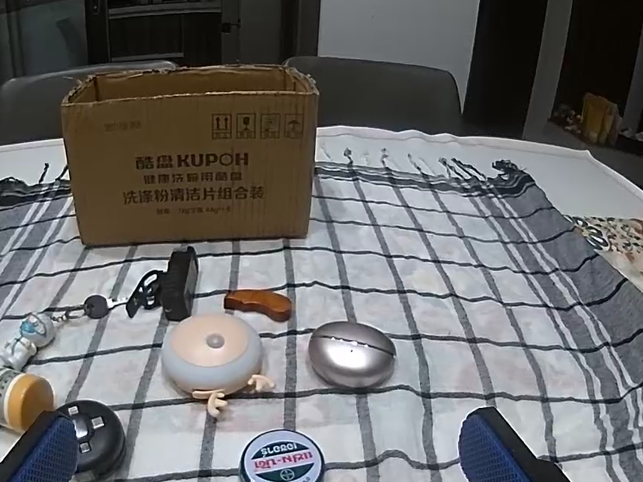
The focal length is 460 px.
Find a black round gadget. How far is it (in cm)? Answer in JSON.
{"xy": [92, 438], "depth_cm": 24.8}
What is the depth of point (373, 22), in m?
1.371
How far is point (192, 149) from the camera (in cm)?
39.4
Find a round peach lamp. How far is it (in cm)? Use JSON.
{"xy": [212, 357], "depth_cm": 29.9}
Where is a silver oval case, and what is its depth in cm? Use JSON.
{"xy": [351, 355], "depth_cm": 31.2}
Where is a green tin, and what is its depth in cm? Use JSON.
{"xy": [279, 468], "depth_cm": 24.6}
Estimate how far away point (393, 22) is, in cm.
137.6
